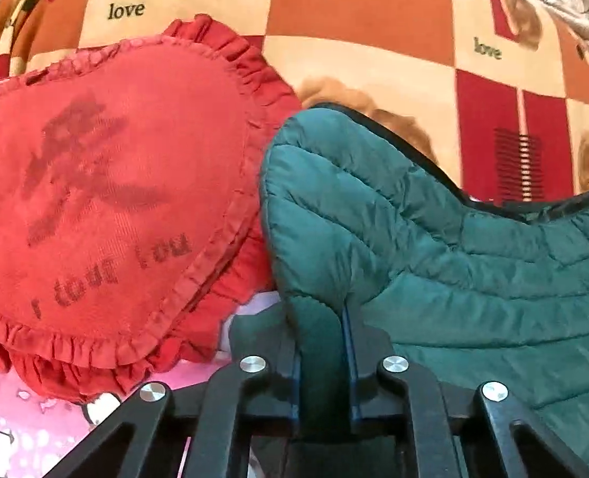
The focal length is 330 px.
> How far apart are the spot at (476, 174) and the spot at (421, 121) in real space, point to point?
10.7 centimetres
> is the camera less than 70 centimetres away from the spot at (539, 42)
(Y/N)
Y
> Let me know whether the dark green quilted puffer jacket @ (508, 281) is farther from the camera than 7.9 centimetres. (Y/N)
Y
> Give the pixel coordinates of a red heart-shaped frilled cushion.
(86, 218)
